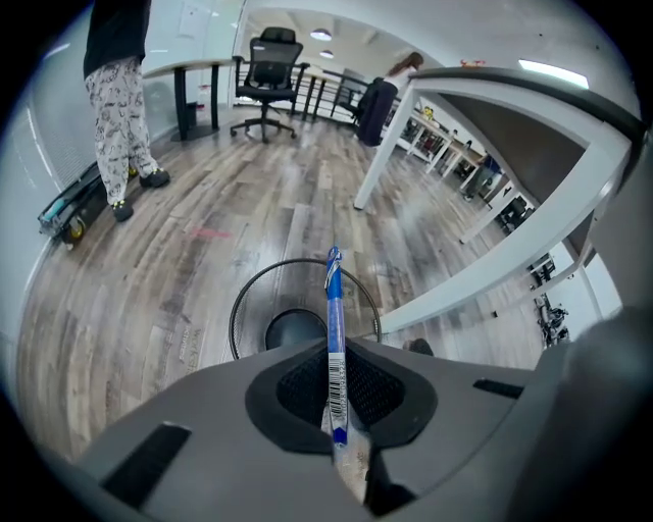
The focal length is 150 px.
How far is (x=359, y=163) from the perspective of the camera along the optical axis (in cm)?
139.0

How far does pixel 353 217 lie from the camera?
2.788 feet

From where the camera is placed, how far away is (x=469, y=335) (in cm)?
62.3

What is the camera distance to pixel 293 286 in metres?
0.53

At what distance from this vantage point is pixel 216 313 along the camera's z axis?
405 mm

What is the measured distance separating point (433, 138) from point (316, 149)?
3737mm

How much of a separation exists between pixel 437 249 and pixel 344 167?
994 mm

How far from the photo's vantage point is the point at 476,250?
123.6 centimetres

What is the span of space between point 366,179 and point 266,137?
1261 millimetres

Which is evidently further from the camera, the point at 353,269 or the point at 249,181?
the point at 249,181

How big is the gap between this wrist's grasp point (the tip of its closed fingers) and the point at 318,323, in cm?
40.3

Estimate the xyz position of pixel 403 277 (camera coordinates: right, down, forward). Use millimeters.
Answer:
(338, 77, 708)

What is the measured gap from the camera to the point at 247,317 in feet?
1.41

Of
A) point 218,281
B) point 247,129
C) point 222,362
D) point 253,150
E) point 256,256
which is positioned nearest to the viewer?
point 222,362

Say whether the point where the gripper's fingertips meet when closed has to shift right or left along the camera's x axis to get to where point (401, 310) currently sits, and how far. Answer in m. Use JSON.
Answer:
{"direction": "right", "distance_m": 0.192}

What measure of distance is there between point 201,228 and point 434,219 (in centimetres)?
161.1

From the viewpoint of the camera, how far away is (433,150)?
3.07 m

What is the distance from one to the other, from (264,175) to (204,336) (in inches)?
35.93

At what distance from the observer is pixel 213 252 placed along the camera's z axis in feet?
1.66

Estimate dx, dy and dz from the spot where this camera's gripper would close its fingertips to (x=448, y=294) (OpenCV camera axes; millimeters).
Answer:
(243, 17, 179)

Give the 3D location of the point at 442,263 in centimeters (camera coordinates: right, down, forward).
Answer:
(70.3, 1.1, 88.0)

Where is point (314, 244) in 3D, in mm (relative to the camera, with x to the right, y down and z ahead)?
(-81, -77, 665)

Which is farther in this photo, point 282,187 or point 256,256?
point 282,187

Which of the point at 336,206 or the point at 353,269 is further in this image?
the point at 336,206

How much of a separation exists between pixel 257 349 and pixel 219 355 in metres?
0.12

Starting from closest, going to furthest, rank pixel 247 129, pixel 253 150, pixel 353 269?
1. pixel 353 269
2. pixel 253 150
3. pixel 247 129

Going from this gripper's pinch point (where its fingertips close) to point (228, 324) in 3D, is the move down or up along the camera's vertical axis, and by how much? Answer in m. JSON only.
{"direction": "down", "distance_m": 0.139}
